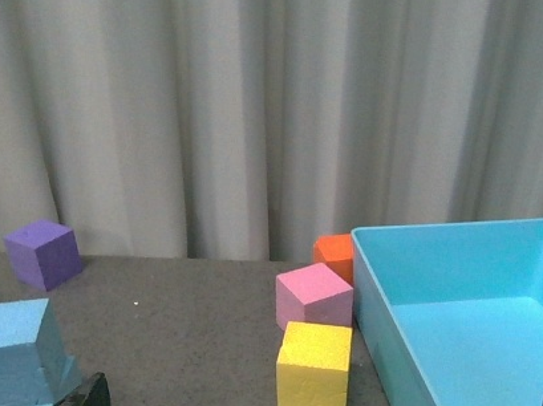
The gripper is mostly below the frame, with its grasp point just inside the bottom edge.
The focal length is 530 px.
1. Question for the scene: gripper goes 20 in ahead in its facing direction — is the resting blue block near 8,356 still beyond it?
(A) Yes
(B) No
(B) No
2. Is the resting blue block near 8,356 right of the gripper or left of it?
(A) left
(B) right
(A) left
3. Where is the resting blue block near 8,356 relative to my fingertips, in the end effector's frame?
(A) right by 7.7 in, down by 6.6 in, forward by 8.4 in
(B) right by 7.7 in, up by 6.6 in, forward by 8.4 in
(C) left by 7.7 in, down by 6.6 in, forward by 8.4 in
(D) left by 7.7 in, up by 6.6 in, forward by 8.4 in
(C) left by 7.7 in, down by 6.6 in, forward by 8.4 in
